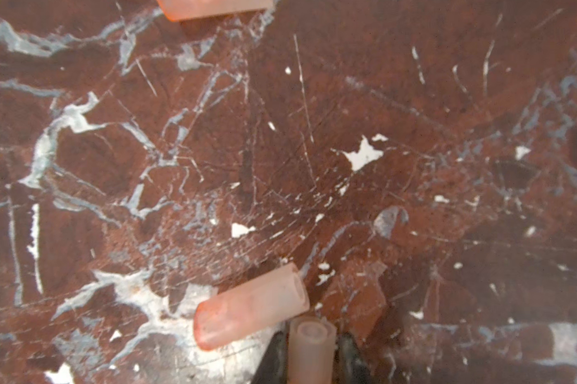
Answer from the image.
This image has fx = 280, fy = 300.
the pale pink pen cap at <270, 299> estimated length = 4.1 cm
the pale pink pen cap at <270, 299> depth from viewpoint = 9.1 cm
